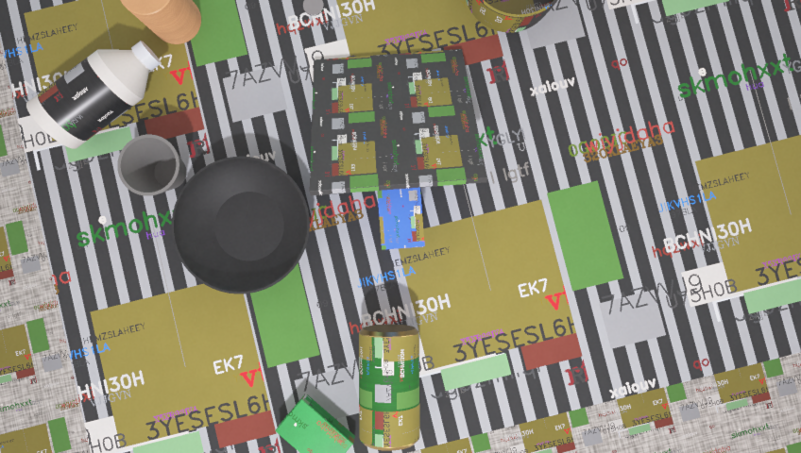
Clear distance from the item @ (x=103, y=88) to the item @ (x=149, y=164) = 46 millimetres
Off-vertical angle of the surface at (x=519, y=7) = 90 degrees
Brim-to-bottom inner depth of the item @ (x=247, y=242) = 33 millimetres
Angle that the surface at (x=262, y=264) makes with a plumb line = 59 degrees
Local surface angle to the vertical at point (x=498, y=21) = 4 degrees
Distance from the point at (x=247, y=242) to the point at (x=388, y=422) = 257 millimetres
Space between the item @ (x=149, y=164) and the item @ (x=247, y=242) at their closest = 9 millimetres
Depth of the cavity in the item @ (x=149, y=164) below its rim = 50 millimetres
